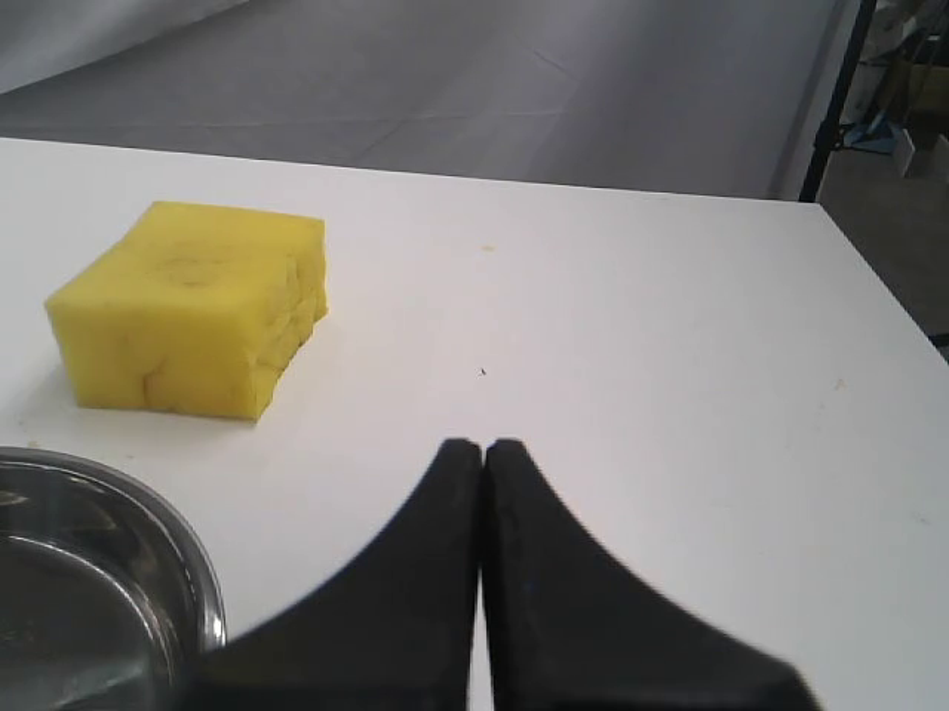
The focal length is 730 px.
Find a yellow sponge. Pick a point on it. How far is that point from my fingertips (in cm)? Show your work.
Where the fingertips would meet: pixel (482, 531), depth ~ 12.0 cm
Yellow sponge: pixel (189, 319), depth ~ 36.3 cm
Forward = object depth - fingertip depth = 36.3 - 12.0 = 24.3 cm
Right of the fingertips ~ -14.2 cm
Down from the fingertips ~ -3.7 cm
Straight-line distance = sqrt(forward**2 + right**2 + down**2) = sqrt(24.3**2 + (-14.2)**2 + (-3.7)**2) = 28.4 cm
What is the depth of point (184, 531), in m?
0.290
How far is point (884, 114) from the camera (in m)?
3.577
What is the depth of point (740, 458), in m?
0.401
